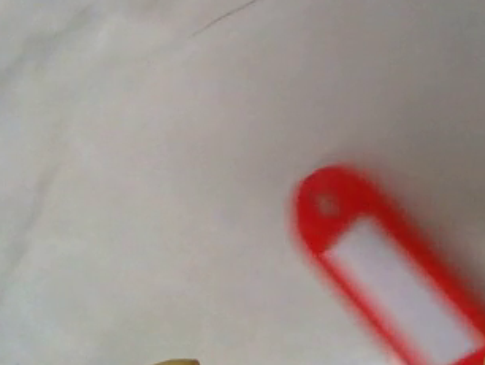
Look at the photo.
**Question:** length the white label seen at (412, 307) please
**Answer:** about 3.0 cm

**Question:** Depth to the white label seen at (412, 307), please.
**Answer:** about 11.2 cm

